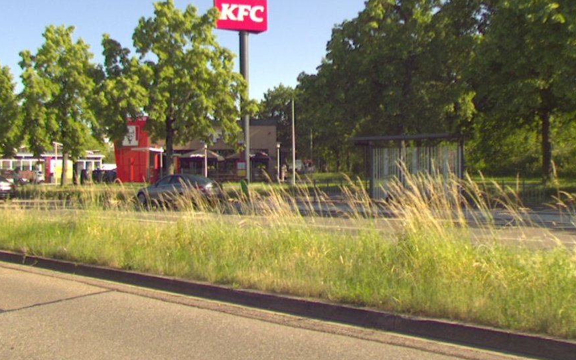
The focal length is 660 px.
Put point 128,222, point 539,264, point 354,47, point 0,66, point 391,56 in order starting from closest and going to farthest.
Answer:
point 539,264 < point 128,222 < point 391,56 < point 354,47 < point 0,66

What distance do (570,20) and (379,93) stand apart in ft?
29.7

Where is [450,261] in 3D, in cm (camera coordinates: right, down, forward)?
(162, 79, 674)

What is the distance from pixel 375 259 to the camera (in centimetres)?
768

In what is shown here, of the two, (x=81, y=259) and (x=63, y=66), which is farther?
(x=63, y=66)

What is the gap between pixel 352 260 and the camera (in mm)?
7985

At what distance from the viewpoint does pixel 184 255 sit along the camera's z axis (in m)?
8.50

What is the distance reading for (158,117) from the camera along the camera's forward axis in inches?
1427

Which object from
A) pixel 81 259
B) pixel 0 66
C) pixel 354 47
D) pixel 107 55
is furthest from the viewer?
pixel 0 66

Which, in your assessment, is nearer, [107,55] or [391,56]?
[391,56]

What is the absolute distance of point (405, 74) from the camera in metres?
29.1

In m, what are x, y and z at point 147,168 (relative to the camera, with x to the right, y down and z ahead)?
(-13.02, -1.06, 60.77)

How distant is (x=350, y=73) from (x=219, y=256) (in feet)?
68.7

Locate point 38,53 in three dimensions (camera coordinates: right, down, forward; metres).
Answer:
(-17.95, -8.83, 46.60)

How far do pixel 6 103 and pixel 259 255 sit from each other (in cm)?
4278

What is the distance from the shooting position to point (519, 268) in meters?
6.72

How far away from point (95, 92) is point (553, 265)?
36.8 meters

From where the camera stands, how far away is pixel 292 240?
8.47 metres

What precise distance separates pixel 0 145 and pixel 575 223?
47.3 m

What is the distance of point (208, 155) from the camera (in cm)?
5684

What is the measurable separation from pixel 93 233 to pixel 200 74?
2911 cm

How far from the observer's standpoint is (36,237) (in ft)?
34.8

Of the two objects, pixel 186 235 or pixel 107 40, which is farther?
pixel 107 40
